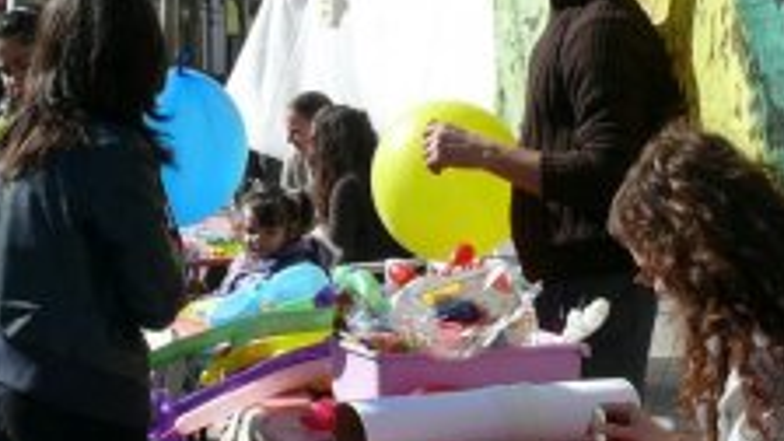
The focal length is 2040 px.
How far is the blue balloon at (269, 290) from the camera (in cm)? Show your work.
Opposite edges: (205, 317), (330, 277)
Physical size ≈ 33.0 cm
Apparent size = √((330 − 205)² + (317 − 277)²) = 131 px
Depth = focal length × physical size ÷ apparent size = 2040 × 33.0 ÷ 131 = 513.9 cm
